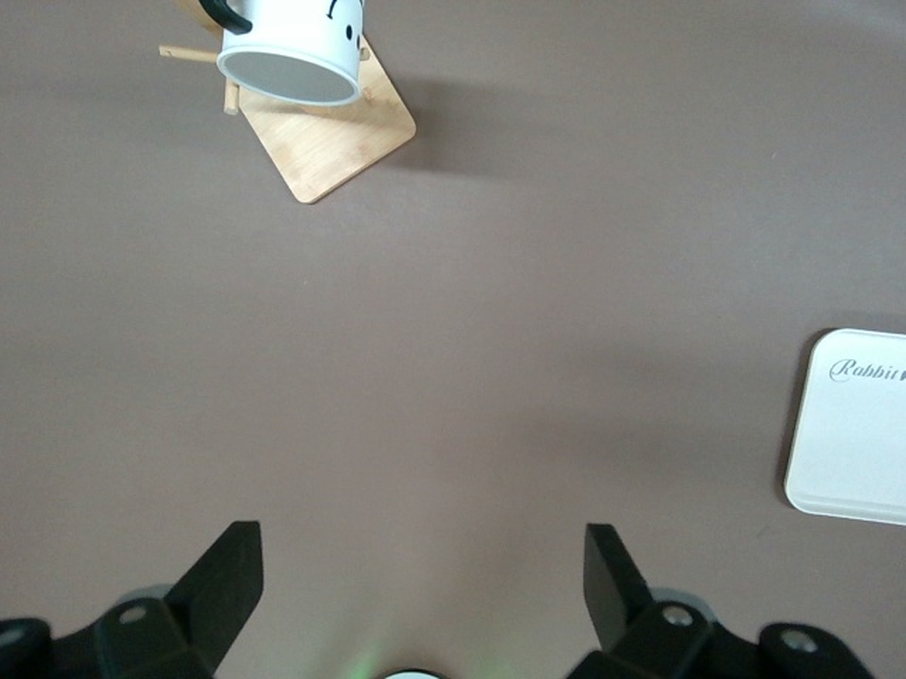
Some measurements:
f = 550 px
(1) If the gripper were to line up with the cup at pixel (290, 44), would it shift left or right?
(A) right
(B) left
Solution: (B) left
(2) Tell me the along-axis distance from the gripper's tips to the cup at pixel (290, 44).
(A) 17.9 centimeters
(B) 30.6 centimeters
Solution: (A) 17.9 centimeters
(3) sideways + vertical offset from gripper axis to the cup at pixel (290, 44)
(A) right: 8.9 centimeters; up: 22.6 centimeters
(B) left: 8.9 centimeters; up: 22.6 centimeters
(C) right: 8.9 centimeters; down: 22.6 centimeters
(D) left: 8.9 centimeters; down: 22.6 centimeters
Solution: (B) left: 8.9 centimeters; up: 22.6 centimeters
